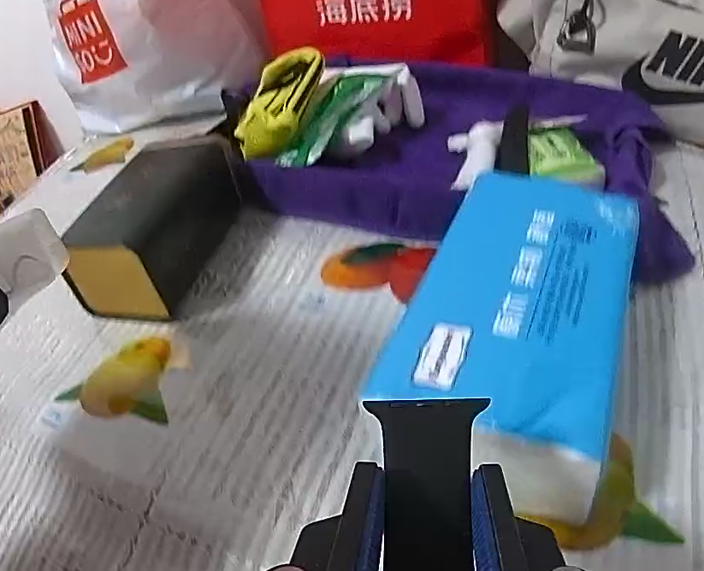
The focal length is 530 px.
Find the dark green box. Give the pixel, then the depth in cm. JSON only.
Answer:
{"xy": [152, 231], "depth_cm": 28.8}

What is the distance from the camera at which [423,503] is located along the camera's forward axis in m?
0.115

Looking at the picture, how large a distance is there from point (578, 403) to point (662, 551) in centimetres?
7.9

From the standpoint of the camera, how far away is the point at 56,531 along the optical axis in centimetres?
21.6

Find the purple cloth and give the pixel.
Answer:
(452, 167)

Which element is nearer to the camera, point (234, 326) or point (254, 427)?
point (254, 427)

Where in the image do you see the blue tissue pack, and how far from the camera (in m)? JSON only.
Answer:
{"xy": [520, 329], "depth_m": 0.185}

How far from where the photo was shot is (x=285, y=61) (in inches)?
16.52

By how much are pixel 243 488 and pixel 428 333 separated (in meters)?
0.109

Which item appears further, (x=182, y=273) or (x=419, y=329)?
(x=182, y=273)

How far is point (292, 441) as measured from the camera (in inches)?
9.25

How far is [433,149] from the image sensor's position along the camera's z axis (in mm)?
399

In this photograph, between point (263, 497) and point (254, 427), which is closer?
point (263, 497)

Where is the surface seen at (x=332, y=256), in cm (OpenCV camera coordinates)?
(-1.2, -1.8, 33.0)

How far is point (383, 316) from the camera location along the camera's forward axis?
28.6 centimetres

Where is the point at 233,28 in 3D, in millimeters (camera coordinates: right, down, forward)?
(-136, -279, 515)

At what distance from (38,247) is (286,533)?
0.171 meters

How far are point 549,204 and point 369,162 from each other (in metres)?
0.185

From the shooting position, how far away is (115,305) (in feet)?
1.040

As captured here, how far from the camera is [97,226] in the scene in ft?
0.964

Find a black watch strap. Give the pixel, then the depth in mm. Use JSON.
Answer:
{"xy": [426, 526], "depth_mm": 112}
